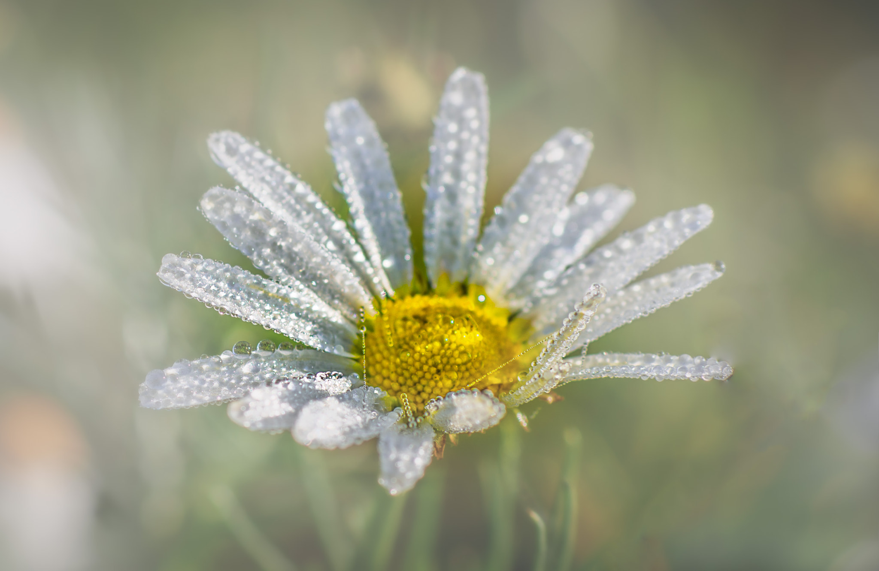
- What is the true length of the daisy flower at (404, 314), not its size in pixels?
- 3.4 centimetres
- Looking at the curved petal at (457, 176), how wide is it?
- 0.4 centimetres
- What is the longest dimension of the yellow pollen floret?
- 1.0 centimetres
